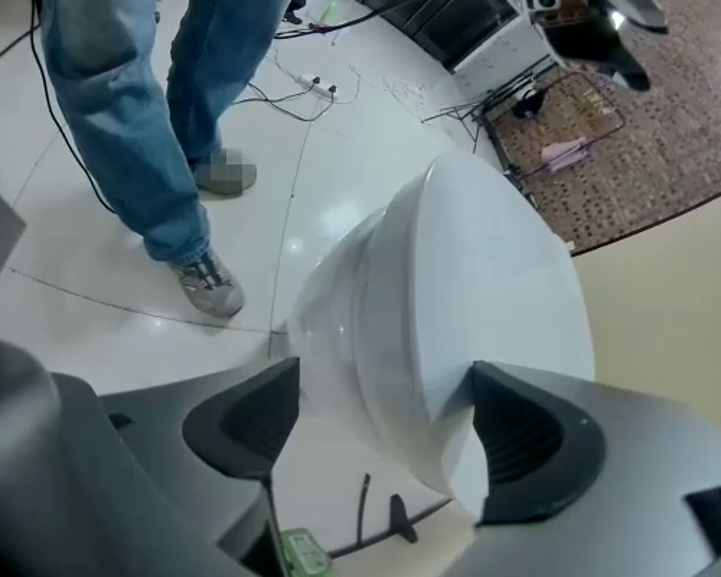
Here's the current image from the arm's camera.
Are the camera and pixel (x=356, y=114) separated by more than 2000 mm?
No.
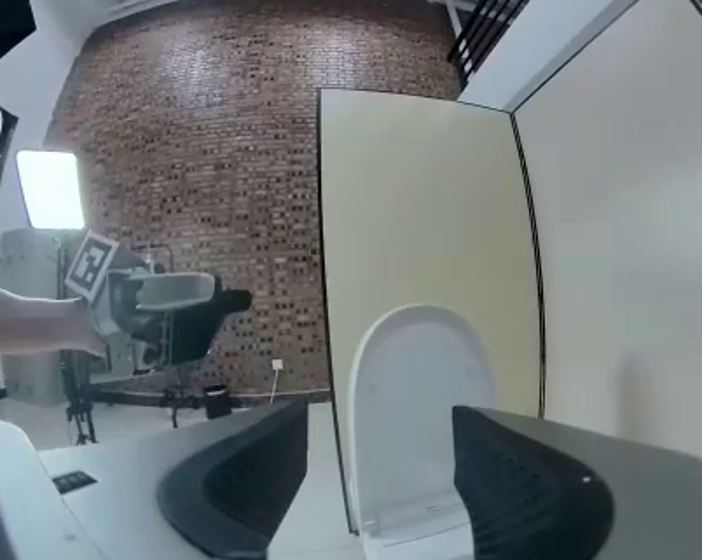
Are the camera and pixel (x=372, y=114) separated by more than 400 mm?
Yes.
